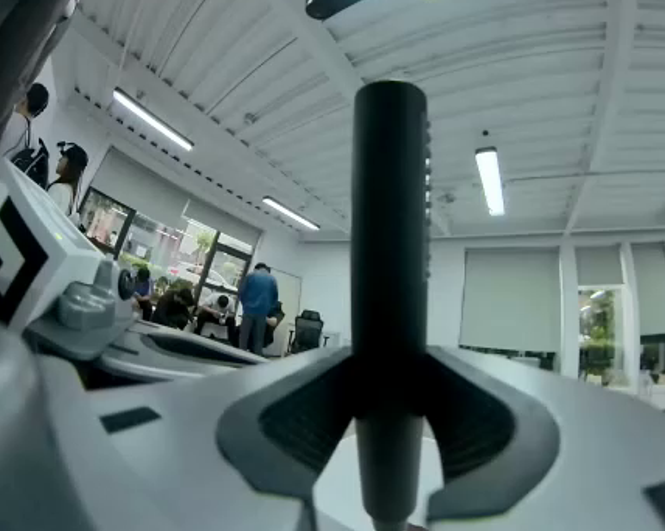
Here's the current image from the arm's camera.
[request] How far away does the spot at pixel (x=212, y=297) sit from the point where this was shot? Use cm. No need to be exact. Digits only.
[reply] 420
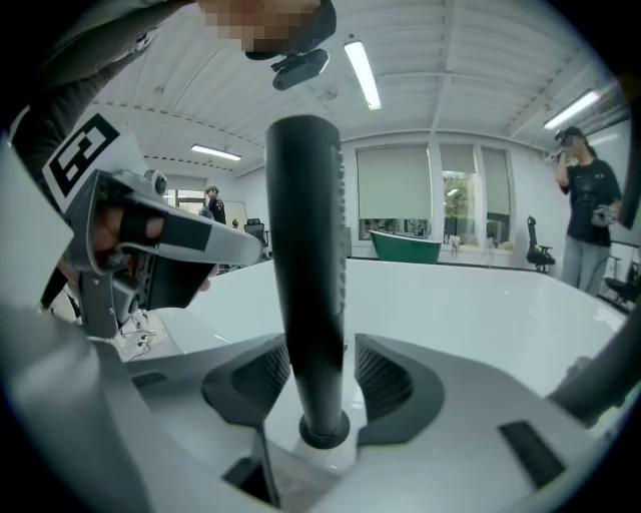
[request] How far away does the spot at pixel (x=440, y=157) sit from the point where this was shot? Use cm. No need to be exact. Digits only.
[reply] 218
